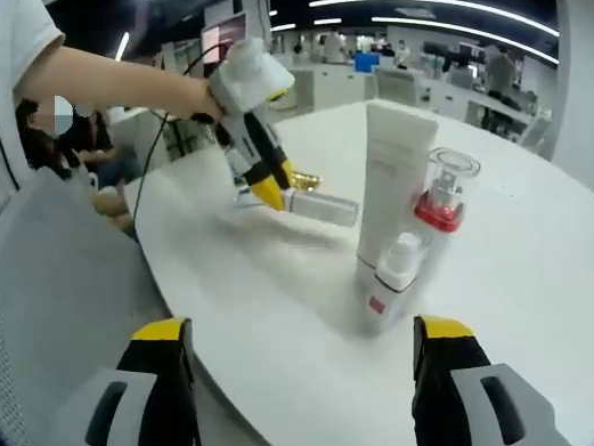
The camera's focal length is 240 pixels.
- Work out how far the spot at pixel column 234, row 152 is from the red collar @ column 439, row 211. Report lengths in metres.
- 0.216 metres
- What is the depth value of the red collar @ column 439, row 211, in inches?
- 6.1 inches
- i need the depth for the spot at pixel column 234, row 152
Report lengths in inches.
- 10.2 inches
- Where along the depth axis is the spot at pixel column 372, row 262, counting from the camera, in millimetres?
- 239 millimetres
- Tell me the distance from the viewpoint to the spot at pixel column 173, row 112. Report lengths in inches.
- 9.5 inches
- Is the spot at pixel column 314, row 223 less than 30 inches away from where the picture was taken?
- yes
